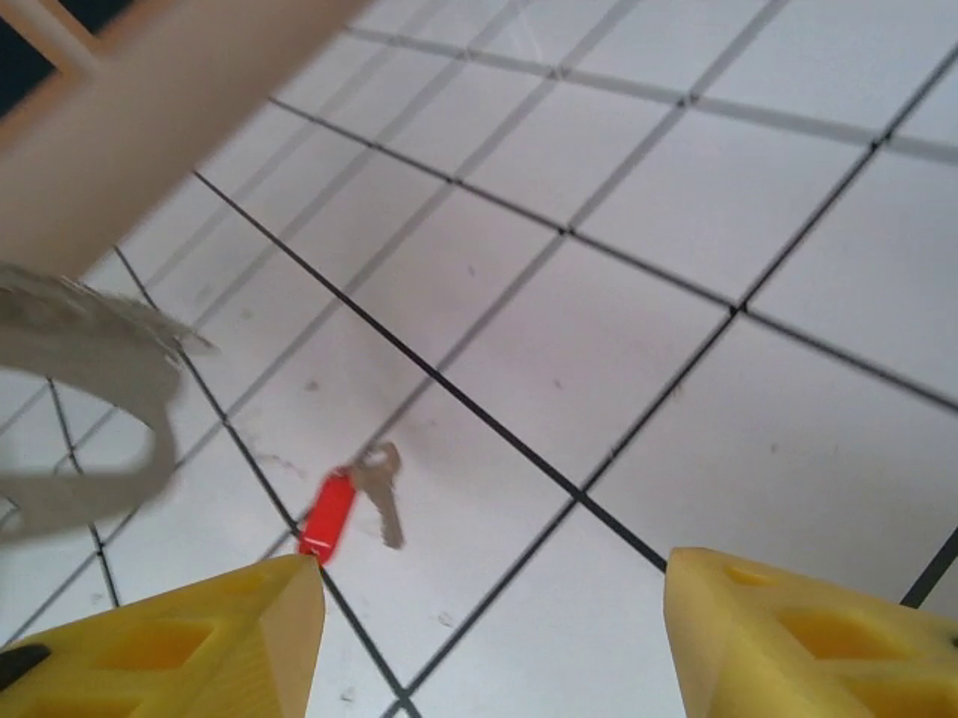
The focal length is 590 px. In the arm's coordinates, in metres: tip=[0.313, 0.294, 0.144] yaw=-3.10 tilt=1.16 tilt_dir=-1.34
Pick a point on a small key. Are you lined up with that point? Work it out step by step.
Small key: pixel (374, 471)
Where the gripper would land if lowered vertically: (650, 697)
Error right in the picture ≈ -0.111 m
Error up in the picture ≈ 0.101 m
Picture right, in the arm's axes = (cos(yaw), sin(yaw)) = (cos(-3.10), sin(-3.10)) = (-0.999, -0.042)
Picture up, in the arm's axes = (-sin(yaw), cos(yaw)) = (0.042, -0.999)
Move = error right × picture right + error up × picture up = -0.111 × (-0.999, -0.042) + 0.101 × (0.042, -0.999) = (0.115, -0.096) m
Goal = tip + move = (0.313, 0.294) + (0.115, -0.096) = (0.428, 0.198) m
Distance to move = √(0.115² + (-0.096)²) = 0.150 m
Lined up (within 0.02 m)? 0.150 ≥ 0.02, so no
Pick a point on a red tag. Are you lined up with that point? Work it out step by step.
Red tag: pixel (337, 494)
Where the gripper would land if lowered vertically: (650, 697)
Error right in the picture ≈ -0.130 m
Error up in the picture ≈ 0.093 m
Picture right, in the arm's axes = (cos(yaw), sin(yaw)) = (cos(-3.10), sin(-3.10)) = (-0.999, -0.042)
Picture up, in the arm's axes = (-sin(yaw), cos(yaw)) = (0.042, -0.999)
Move = error right × picture right + error up × picture up = -0.130 × (-0.999, -0.042) + 0.093 × (0.042, -0.999) = (0.134, -0.087) m
Goal = tip + move = (0.313, 0.294) + (0.134, -0.087) = (0.447, 0.207) m
Distance to move = √(0.134² + (-0.087)²) = 0.160 m
Lined up (within 0.02 m)? 0.160 ≥ 0.02, so no
